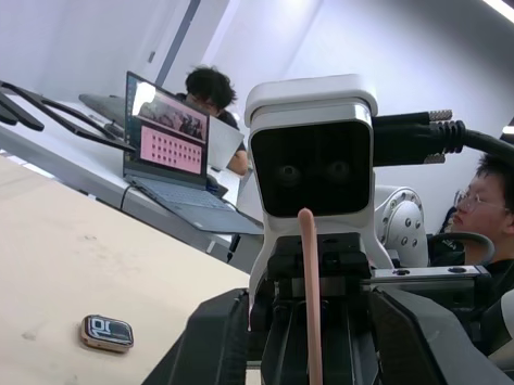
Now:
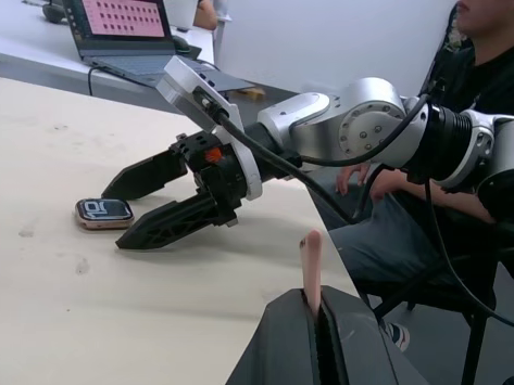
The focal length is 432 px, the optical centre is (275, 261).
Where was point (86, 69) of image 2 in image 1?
[124, 185]
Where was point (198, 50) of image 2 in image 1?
[225, 190]
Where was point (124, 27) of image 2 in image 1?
[168, 159]
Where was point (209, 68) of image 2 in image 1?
[230, 209]
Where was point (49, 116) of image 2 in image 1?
[82, 224]
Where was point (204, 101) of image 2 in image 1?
moved
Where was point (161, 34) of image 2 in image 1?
[198, 171]
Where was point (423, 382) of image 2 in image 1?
on the gripper
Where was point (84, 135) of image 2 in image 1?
[108, 249]
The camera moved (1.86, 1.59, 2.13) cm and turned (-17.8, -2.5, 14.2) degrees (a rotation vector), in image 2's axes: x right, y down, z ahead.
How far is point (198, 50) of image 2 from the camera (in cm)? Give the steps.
Same point in image 1: (225, 190)
Lens distortion: small
Without the rotation = (225, 190) rotated by (17.8, 2.5, -14.2) degrees = (205, 56)
Disparity in x = 205 − 198 = 7 px, too small to triangulate
Depth by eye ≈ 124.7 cm
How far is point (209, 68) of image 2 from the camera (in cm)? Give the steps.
Same point in image 1: (230, 209)
Lens distortion: small
Without the rotation = (230, 209) rotated by (17.8, 2.5, -14.2) degrees = (216, 77)
Disparity in y = 77 − 68 = 9 px, too small to triangulate
Depth by eye ≈ 108.3 cm
